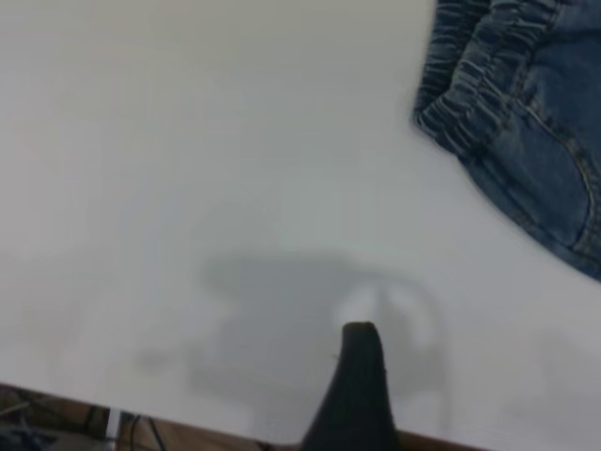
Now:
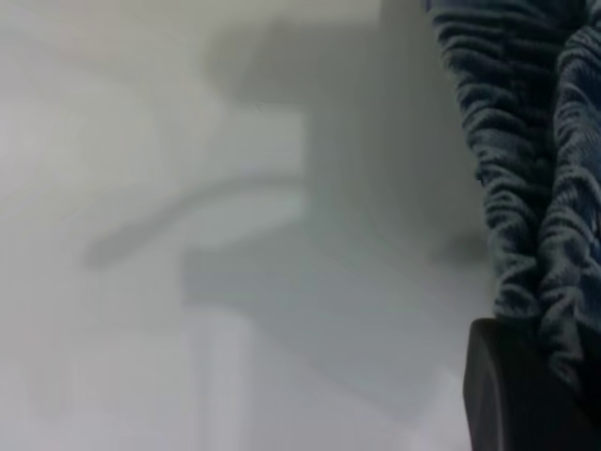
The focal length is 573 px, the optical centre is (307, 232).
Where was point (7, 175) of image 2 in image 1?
[240, 68]
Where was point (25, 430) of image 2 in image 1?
[219, 200]
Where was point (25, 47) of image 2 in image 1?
[258, 15]
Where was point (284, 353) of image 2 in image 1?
[365, 177]
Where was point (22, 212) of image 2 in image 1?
[243, 87]
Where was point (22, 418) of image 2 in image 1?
[219, 193]
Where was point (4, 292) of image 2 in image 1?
[225, 125]
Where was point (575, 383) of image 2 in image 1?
on the gripper
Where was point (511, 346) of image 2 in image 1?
on the gripper
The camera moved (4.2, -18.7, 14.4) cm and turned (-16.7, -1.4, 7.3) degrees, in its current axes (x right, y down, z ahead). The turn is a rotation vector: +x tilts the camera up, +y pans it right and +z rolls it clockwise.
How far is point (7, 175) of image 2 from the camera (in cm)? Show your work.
Same point in image 1: (240, 68)
Lens distortion: small
Without the rotation = (240, 68) rotated by (16.7, 1.4, -7.3) degrees = (211, -123)
Shift in y = -123 - 175 = -298 px
Pixels from centre = -123 - 232 = -355 px
Depth = (focal length × move down - pixels from centre × move ahead) / shift = (573 × (-18.7) - (-355) × 14.4) / (-298) = (-10715.1 - (-5112)) / (-298) = -5603.1 / (-298) = 18.8 cm
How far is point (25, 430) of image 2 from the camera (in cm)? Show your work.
Same point in image 1: (219, 200)
Lens distortion: small
Without the rotation = (219, 200) rotated by (16.7, 1.4, -7.3) degrees = (214, 37)
Shift in y = 37 - 430 = -393 px
Pixels from centre = 37 - 232 = -195 px
Depth = (focal length × move down - pixels from centre × move ahead) / shift = (573 × (-18.7) - (-195) × 14.4) / (-393) = (-10715.1 - (-2808)) / (-393) = -7907.1 / (-393) = 20.1 cm
